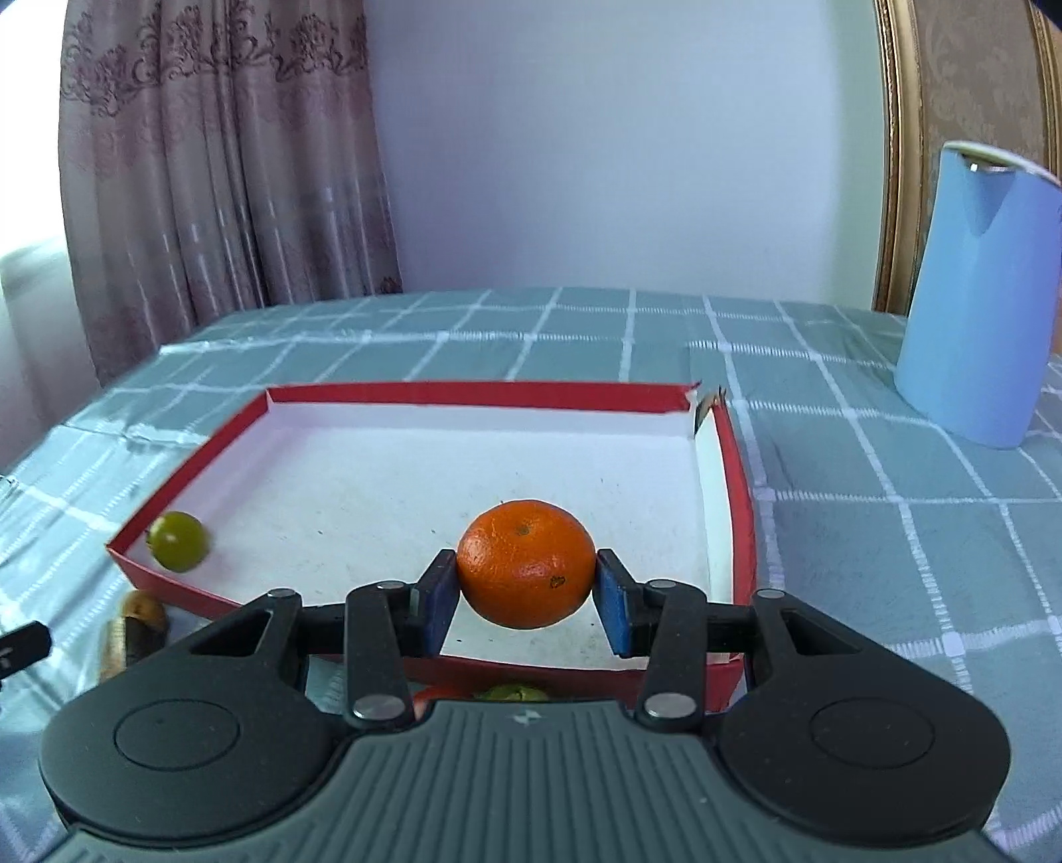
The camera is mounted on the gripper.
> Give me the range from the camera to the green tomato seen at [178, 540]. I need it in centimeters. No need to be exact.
22
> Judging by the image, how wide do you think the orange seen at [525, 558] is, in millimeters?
36
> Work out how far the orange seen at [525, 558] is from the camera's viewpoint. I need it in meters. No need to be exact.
0.12
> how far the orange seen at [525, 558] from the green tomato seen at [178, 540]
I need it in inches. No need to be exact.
8
